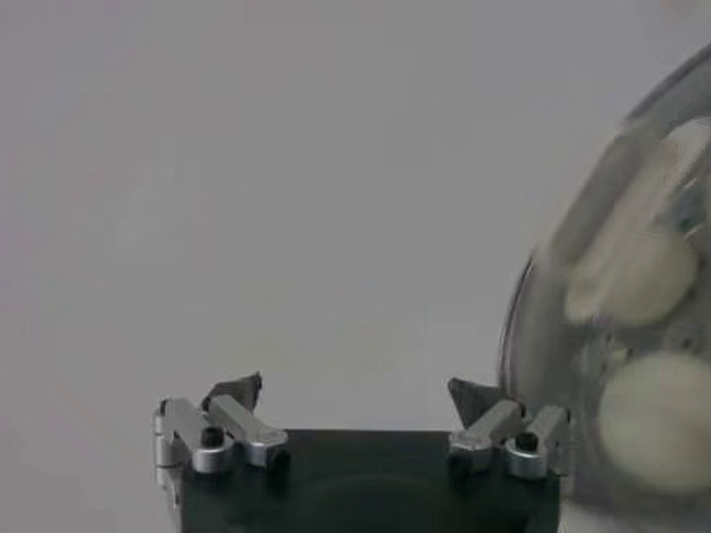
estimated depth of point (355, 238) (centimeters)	56.5
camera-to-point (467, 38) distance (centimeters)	53.5
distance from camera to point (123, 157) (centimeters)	56.5
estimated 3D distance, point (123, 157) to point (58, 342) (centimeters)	24.6
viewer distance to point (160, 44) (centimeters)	54.8
